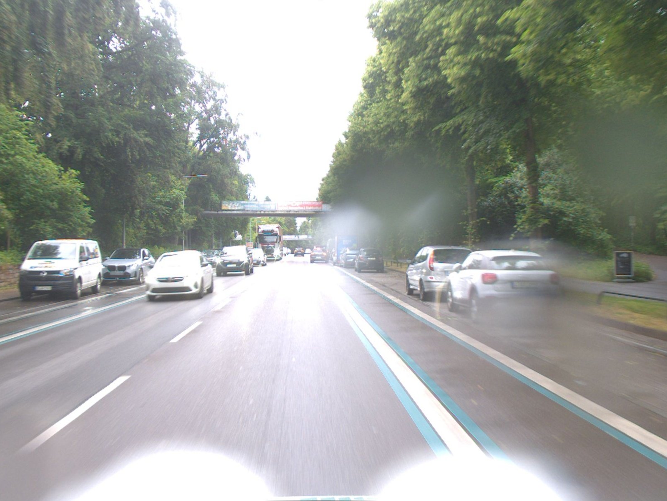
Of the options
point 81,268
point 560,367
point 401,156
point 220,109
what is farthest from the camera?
point 220,109

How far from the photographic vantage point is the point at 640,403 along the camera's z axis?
7.01 m

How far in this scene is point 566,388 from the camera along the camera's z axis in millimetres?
7656

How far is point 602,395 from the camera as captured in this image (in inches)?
287

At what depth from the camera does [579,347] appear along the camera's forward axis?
10.9m

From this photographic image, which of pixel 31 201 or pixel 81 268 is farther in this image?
pixel 31 201

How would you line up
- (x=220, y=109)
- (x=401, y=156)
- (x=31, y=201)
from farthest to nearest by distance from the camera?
(x=220, y=109), (x=401, y=156), (x=31, y=201)

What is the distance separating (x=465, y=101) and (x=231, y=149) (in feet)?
161

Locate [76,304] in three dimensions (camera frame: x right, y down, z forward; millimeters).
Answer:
(-7756, 1570, 20187)

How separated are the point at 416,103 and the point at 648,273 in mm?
12025

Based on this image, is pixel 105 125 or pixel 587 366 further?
pixel 105 125

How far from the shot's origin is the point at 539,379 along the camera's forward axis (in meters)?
8.19

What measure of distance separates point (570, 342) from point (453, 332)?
6.93 ft

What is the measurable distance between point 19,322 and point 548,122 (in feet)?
50.2

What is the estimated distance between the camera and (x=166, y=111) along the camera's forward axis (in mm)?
38648

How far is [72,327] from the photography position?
13.9m

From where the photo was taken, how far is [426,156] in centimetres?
3108

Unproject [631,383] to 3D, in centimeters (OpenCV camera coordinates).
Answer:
(349, 149, 798)

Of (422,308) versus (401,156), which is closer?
(422,308)

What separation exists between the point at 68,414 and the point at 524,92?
17005 millimetres

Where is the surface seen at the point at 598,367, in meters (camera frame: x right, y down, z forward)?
(3.63, 1.52, 9.32)

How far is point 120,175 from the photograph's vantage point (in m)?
38.7

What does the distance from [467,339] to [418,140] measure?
755 inches
